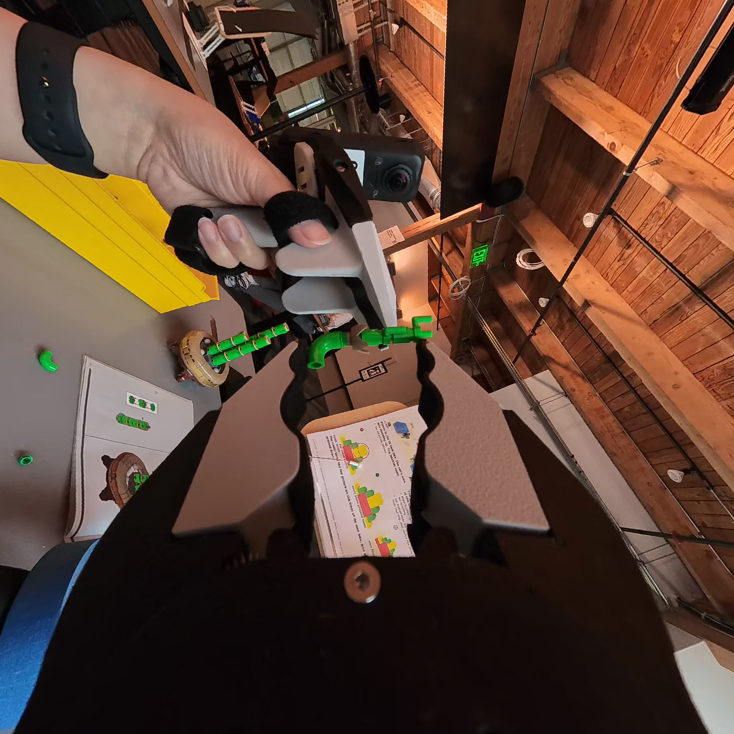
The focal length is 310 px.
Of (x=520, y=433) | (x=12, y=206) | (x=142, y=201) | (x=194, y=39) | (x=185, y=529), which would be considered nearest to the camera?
(x=185, y=529)

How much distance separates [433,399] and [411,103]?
6206 millimetres

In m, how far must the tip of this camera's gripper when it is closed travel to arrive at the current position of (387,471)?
0.443

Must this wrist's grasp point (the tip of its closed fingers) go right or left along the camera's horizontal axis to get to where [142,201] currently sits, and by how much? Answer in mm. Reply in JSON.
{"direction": "left", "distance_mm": 394}

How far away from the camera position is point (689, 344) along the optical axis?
98.96 inches

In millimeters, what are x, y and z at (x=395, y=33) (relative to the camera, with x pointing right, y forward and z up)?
(448, 4841, 5244)

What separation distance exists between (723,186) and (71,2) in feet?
10.791

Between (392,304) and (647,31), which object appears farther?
(647,31)

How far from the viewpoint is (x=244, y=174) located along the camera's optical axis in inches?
6.84

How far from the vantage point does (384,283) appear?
17.0 cm

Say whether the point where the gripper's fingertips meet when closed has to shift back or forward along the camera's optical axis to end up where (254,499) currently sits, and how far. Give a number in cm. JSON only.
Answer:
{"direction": "back", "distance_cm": 8.6}

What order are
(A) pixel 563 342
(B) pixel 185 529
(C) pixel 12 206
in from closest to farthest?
(B) pixel 185 529, (C) pixel 12 206, (A) pixel 563 342

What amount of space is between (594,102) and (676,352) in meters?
2.129

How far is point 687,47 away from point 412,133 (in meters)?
3.728

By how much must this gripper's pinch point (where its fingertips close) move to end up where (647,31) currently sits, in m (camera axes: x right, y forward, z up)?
(1.825, 1.849, 2.170)

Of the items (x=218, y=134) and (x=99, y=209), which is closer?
(x=218, y=134)

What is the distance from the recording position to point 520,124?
2.940m

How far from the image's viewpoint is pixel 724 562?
3008mm

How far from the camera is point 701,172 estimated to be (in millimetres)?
1946

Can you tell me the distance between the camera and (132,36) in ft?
9.568

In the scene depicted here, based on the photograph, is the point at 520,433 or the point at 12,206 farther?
the point at 12,206

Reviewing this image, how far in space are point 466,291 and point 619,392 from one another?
246.6cm

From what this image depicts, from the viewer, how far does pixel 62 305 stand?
353 mm

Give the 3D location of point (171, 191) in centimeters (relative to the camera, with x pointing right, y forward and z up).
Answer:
(-11.7, 18.4, 10.5)

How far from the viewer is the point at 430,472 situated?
0.072 meters

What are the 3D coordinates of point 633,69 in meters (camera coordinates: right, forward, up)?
(1.867, 2.159, 2.084)

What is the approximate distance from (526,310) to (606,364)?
1292 millimetres
